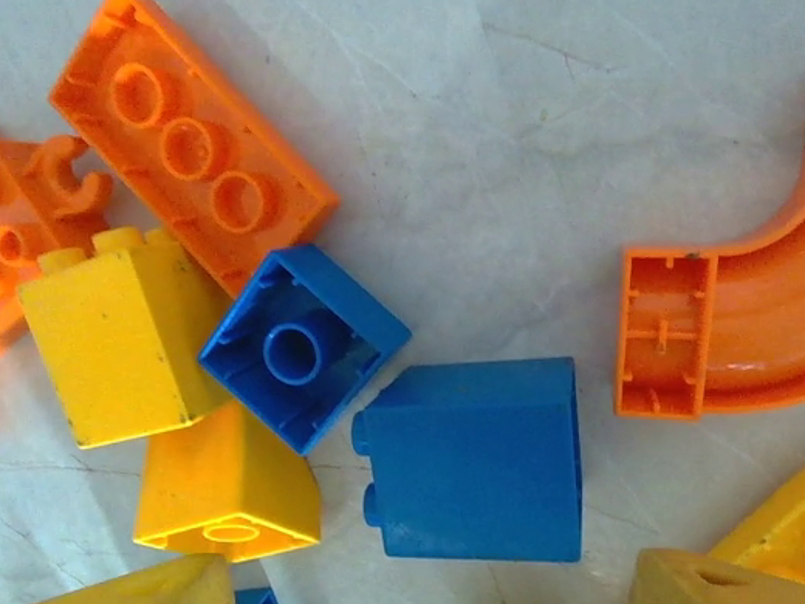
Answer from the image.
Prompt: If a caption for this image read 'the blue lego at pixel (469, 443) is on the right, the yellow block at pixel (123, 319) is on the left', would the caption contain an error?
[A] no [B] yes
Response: [A]

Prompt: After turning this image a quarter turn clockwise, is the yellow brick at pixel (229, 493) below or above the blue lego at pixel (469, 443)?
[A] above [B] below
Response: [A]

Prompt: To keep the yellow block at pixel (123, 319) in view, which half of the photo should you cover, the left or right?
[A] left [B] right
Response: [B]

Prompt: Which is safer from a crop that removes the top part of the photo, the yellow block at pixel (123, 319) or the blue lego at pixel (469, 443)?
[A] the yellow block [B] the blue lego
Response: [B]

